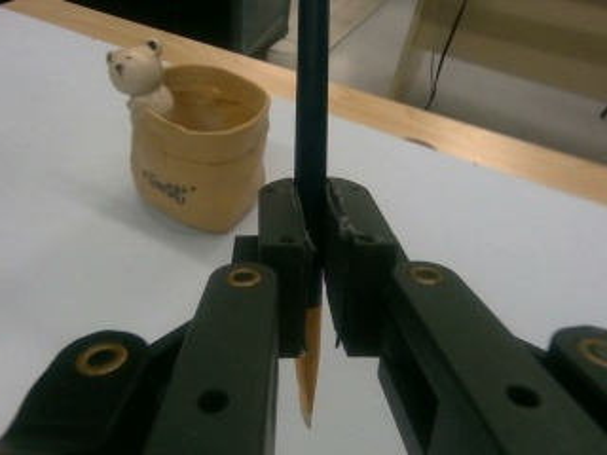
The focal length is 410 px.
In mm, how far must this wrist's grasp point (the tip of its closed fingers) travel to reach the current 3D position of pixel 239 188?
140

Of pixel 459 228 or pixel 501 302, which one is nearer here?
pixel 501 302

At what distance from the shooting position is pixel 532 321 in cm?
24.6

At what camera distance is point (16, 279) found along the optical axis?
21.8 centimetres

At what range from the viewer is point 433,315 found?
6.4 cm

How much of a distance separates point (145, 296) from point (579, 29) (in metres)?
1.48

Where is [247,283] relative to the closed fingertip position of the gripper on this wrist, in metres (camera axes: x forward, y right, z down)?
(-0.041, -0.012, 0.003)

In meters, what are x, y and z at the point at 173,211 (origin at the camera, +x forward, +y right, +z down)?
(0.248, -0.080, -0.010)

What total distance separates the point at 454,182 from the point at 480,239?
0.199ft

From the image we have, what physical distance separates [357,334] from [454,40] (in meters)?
1.52

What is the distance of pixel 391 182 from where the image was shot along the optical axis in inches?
12.66

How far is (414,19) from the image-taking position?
1405mm

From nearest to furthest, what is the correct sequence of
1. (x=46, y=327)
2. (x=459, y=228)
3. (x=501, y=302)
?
(x=46, y=327), (x=501, y=302), (x=459, y=228)

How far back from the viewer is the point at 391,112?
43.8 cm

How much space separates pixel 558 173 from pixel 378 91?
1.62m

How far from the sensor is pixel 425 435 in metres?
0.07

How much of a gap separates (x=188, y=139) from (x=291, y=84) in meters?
0.27

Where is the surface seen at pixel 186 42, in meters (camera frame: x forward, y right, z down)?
(0.495, -0.143, -0.227)

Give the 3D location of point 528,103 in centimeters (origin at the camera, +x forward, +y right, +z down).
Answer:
(202.3, 107.1, -59.5)

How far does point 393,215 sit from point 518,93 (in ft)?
7.06

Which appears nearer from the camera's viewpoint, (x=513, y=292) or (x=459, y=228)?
(x=513, y=292)

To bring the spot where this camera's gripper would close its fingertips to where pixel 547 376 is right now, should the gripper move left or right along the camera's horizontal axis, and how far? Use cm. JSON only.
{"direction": "right", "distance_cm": 2.8}

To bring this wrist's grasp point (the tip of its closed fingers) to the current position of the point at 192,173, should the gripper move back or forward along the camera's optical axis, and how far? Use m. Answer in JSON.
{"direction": "forward", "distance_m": 0.109}

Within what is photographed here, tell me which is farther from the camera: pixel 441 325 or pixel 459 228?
pixel 459 228

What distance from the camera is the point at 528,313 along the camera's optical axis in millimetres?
250

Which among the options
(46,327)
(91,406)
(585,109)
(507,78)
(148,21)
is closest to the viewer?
(91,406)

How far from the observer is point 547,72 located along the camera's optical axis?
133.7 centimetres
